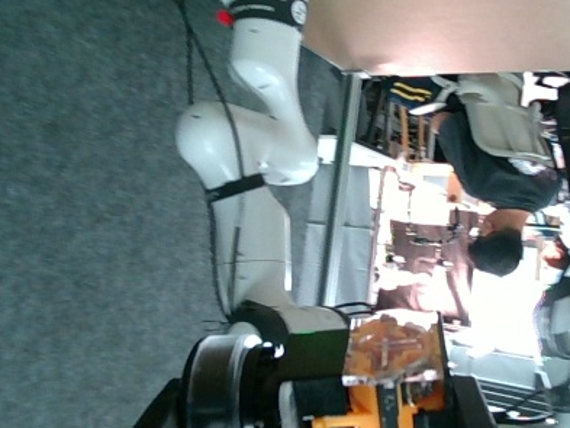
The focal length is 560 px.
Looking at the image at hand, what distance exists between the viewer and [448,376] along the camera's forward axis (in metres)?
0.14

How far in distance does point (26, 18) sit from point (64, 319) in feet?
1.51

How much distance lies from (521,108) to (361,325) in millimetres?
2218

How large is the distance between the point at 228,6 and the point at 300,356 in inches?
34.06

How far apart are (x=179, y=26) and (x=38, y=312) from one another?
558mm

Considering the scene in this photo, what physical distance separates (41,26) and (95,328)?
19.18 inches

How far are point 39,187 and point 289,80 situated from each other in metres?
0.41

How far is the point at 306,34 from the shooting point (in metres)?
1.33

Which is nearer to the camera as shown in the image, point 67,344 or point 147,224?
point 67,344

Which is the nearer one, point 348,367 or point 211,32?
point 348,367

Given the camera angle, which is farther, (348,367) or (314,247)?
(314,247)

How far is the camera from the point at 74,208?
0.94 metres

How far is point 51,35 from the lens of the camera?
871 mm

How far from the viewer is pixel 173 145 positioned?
1.10 meters

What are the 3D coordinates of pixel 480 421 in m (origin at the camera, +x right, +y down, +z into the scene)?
(0.044, 0.047, 0.124)

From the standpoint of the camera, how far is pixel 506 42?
3.948 feet

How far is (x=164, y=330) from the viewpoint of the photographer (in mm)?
1136

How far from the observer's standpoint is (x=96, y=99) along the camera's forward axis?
0.95 m

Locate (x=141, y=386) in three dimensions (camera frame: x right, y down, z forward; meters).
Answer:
(-0.262, 0.320, 1.103)

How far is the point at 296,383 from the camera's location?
5.23 inches

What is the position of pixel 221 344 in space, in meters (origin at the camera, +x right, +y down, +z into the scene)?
(-0.016, 0.034, 0.152)

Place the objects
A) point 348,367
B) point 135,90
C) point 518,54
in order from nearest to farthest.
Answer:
point 348,367
point 135,90
point 518,54

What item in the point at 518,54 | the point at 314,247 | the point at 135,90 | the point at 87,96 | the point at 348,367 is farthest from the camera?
the point at 314,247
